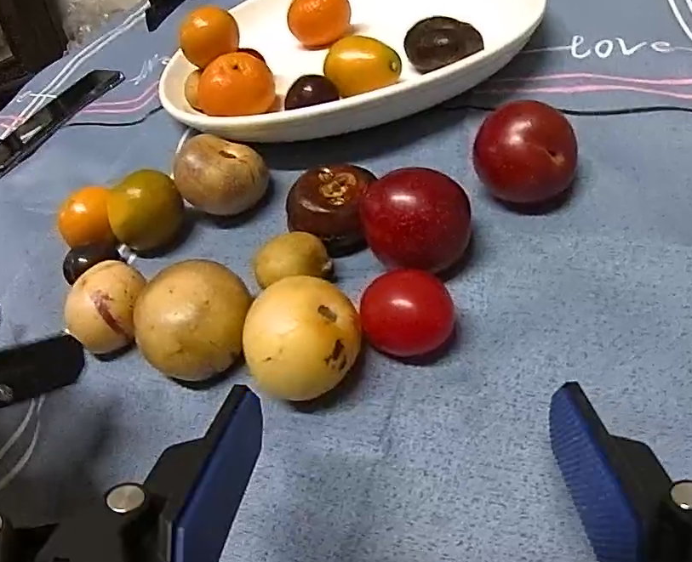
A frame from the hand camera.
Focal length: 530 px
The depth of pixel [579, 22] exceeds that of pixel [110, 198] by 4.9 centimeters.
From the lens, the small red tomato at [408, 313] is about 15.5 centimeters away.
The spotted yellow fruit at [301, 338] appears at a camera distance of 14.6 centimeters.
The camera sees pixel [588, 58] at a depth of 25.4 centimeters.
